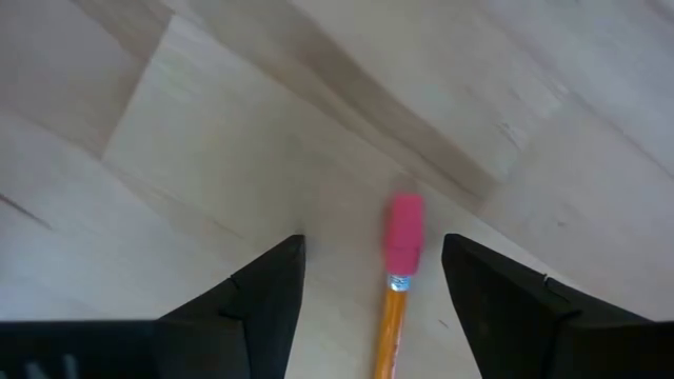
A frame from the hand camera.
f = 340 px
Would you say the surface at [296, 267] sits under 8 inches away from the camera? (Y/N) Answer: Y
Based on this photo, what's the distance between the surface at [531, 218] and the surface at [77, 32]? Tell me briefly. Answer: Best guess: 5.7 inches.
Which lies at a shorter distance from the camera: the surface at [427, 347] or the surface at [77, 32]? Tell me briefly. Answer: The surface at [77, 32], it seems.
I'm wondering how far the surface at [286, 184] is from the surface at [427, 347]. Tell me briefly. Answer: They're about 3.2 inches apart.
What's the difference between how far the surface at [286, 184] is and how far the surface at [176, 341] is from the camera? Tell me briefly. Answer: That's about 2.5 inches.
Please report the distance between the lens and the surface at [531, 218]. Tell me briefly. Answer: Depth: 4.5 inches.
